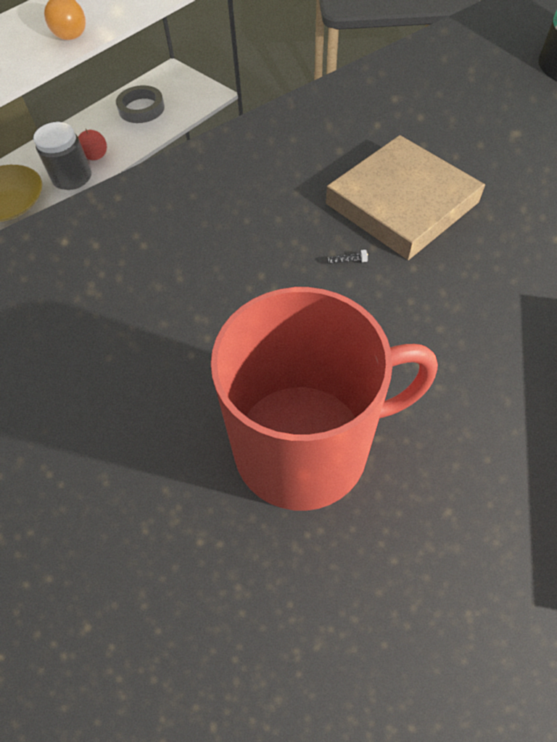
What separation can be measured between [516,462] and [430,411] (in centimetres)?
6.3

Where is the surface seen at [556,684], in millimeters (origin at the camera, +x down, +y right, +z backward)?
(167, 148, -291)

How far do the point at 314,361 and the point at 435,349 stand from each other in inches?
4.14

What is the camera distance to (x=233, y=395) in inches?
12.90

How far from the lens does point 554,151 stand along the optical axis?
507 mm

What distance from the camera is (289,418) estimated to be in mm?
371

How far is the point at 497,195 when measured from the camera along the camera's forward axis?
0.48 m

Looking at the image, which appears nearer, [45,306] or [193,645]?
[193,645]

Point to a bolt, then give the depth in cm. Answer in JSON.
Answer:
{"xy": [349, 258], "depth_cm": 43.9}

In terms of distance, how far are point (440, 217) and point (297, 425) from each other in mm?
213

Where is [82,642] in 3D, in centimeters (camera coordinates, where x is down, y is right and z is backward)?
(15.4, -11.1, -30.8)

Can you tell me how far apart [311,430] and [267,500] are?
0.182 feet

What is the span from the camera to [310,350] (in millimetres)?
340

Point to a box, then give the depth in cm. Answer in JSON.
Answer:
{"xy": [404, 196], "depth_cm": 45.4}

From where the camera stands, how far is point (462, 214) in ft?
1.53

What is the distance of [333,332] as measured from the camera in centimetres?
31.6

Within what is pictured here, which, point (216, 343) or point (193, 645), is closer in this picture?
point (216, 343)

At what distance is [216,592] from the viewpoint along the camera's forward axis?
0.32 meters

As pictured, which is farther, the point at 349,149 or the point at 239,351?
the point at 349,149
